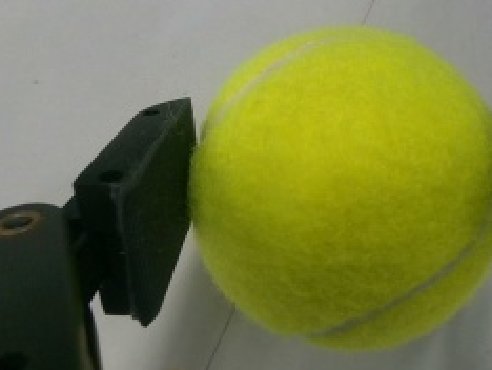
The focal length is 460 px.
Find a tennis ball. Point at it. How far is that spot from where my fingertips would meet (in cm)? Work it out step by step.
Where the fingertips would meet: pixel (335, 150), depth ≈ 10.8 cm
Tennis ball: pixel (347, 190), depth ≈ 6.6 cm
Forward = object depth - fingertip depth = 6.6 - 10.8 = -4.2 cm
Right of the fingertips ≈ 0.0 cm
Down from the fingertips ≈ 0.7 cm
Total distance = √(forward² + right² + down²) = √((-4.2)² + 0.0² + 0.7²) = 4.3 cm
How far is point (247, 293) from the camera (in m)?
0.077
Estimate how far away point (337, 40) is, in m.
0.078
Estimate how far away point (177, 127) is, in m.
0.091
